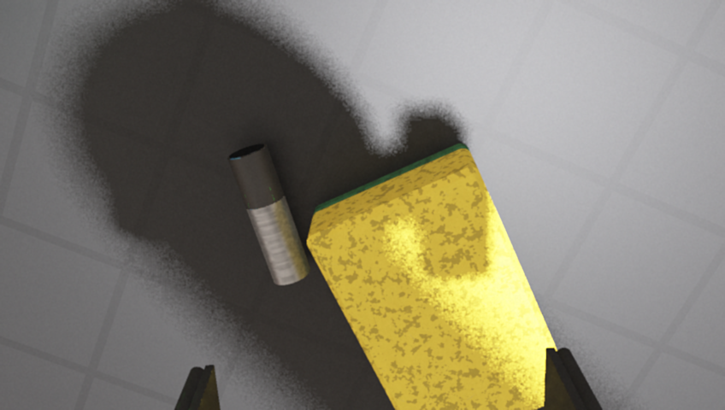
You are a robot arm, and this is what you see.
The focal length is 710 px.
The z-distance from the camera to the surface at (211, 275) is 0.271 m.
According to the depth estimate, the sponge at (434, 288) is 0.235 m from the camera.
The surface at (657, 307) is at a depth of 0.272 m.
